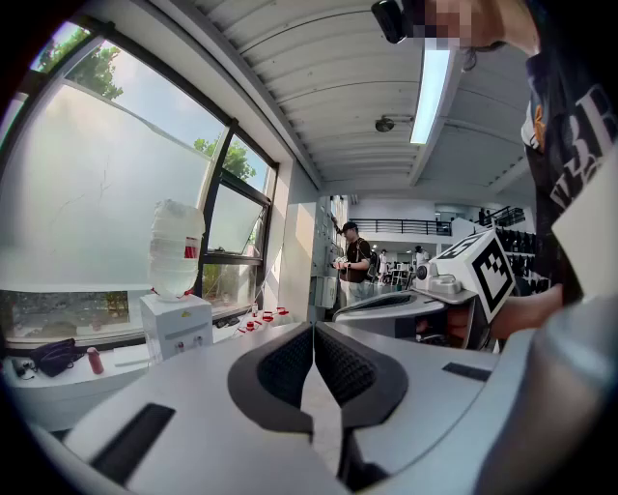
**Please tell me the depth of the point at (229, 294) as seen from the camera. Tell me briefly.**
The point at (229, 294) sits about 1.66 meters away.

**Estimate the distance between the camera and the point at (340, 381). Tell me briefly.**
I'd estimate 0.07 meters.

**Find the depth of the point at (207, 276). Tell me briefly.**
That's 1.35 meters.

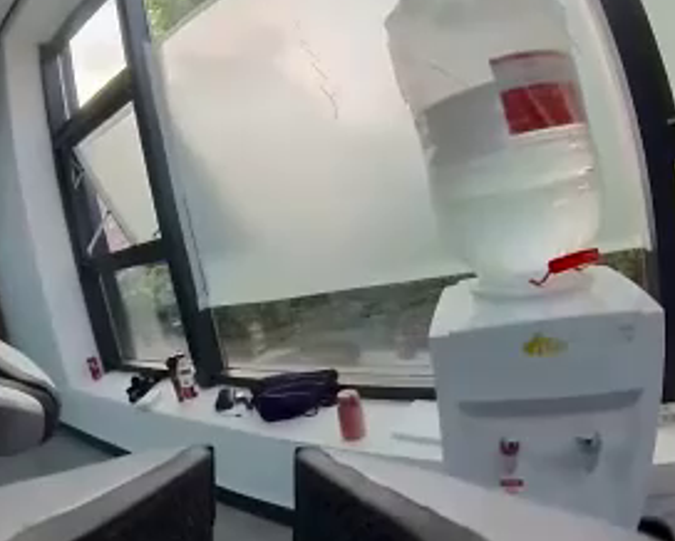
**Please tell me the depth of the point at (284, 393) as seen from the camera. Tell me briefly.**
The point at (284, 393) sits about 1.30 meters away.

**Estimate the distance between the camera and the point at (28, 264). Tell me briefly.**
I'd estimate 1.82 meters.

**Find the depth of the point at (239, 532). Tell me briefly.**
That's 1.18 meters.

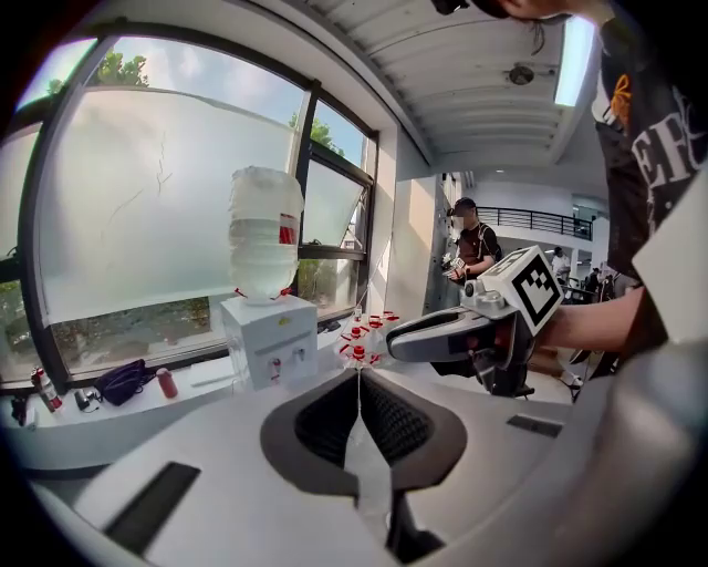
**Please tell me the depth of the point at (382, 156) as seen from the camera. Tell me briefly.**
The point at (382, 156) sits about 1.64 meters away.

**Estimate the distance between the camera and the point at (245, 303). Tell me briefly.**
I'd estimate 0.55 meters.

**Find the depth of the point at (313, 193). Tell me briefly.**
That's 1.32 meters.

